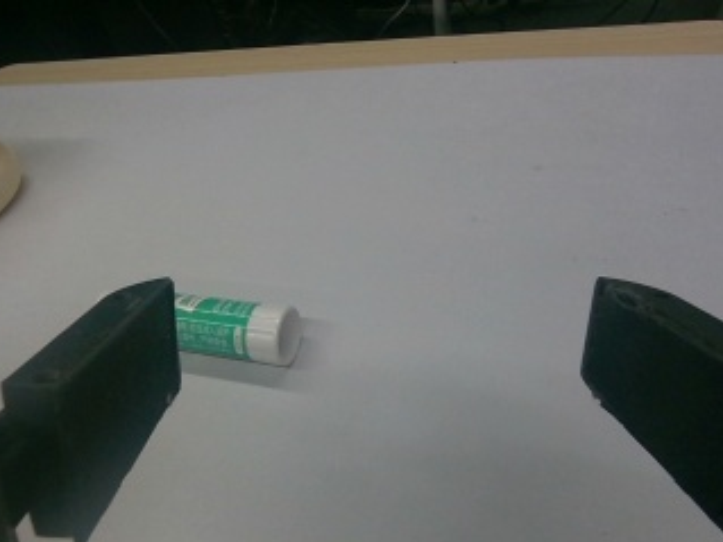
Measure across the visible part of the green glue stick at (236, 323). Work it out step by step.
Real span ~ 2.3 cm
Opposite edges: (232, 356), (240, 302)
Span in the image = sqrt((240 - 232)**2 + (356 - 302)**2) = 55 px
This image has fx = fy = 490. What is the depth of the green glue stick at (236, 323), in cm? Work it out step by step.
Distance from the camera = focal length * real span / span in the image = 490 * 2.3 / 55 = 20.5 cm
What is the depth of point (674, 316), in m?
0.074
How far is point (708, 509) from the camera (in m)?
0.068
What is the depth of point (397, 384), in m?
0.199
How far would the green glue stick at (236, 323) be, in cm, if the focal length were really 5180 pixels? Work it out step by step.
Distance from the camera = focal length * real span / span in the image = 5180 * 2.3 / 55 = 216.6 cm
